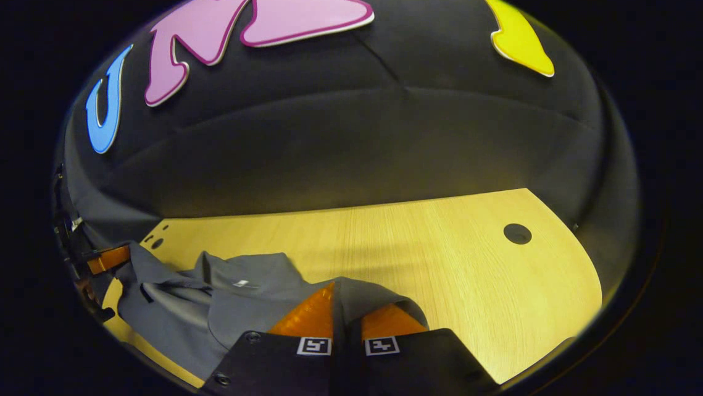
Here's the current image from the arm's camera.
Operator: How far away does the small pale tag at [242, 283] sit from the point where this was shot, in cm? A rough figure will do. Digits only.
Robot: 23
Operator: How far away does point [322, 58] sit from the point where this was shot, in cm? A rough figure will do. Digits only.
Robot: 17
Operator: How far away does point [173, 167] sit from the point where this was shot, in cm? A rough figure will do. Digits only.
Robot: 27
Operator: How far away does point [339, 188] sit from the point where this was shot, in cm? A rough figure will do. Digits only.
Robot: 33
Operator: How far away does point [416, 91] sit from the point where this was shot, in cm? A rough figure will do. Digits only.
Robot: 20
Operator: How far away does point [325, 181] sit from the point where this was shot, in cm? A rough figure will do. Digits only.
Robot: 32
